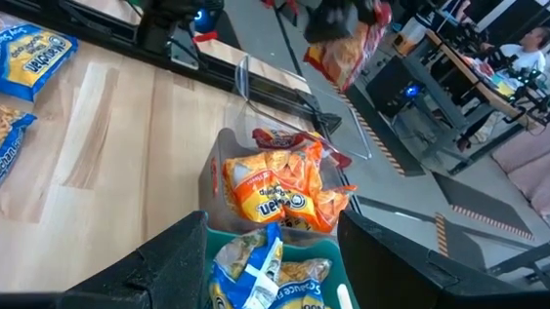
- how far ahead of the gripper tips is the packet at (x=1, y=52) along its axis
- 29.2 cm
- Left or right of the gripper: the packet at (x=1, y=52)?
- left
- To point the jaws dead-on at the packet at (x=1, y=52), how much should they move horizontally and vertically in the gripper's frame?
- 29.7 cm to the left, 6.0 cm up
